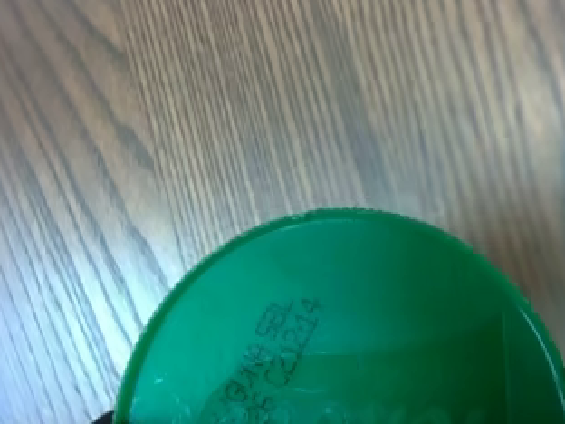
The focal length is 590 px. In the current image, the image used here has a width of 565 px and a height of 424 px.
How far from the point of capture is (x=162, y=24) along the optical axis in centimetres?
25.5

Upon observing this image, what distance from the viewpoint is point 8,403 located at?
0.902 ft

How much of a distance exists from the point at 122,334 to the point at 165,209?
0.057 meters

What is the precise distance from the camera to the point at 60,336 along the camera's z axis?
0.267 meters

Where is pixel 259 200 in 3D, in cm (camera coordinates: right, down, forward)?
(-0.8, -0.5, 23.7)

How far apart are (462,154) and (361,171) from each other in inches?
1.51

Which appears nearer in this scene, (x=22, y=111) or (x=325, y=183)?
(x=325, y=183)

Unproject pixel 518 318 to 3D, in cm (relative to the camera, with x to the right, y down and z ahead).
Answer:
(3.0, 1.3, 7.1)

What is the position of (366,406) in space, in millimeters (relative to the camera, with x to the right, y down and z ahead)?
(11, 24, 72)

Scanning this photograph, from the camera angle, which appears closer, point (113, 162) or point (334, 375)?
point (334, 375)

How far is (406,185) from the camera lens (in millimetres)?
216

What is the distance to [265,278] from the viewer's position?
3.05 inches

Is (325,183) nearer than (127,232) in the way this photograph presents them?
Yes

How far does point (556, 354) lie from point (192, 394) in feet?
0.152

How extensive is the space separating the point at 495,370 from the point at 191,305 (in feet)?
0.131

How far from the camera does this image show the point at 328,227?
78 mm

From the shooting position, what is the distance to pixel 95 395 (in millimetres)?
260

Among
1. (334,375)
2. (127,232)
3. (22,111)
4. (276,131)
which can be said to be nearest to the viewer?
(334,375)

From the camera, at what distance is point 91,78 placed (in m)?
0.266

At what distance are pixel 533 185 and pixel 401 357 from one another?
0.493ft

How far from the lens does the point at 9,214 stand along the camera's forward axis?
0.279m

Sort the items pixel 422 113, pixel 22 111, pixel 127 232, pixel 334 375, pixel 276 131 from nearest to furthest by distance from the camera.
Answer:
pixel 334 375
pixel 422 113
pixel 276 131
pixel 127 232
pixel 22 111
